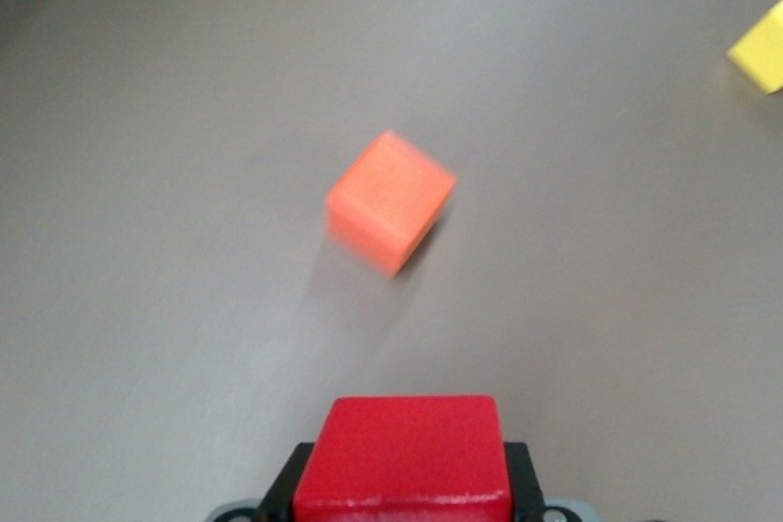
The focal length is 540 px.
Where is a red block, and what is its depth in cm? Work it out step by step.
Pixel: (404, 497)
Edge pixels: (294, 496), (510, 496)
Size in the image = 510 - 294 = 216 px
Actual size: about 4.9 cm
Depth = focal length * actual size / size in the image = 540 * 4.9 / 216 = 12.2 cm
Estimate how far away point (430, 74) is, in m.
0.364
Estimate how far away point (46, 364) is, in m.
0.262
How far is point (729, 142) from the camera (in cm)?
40.6
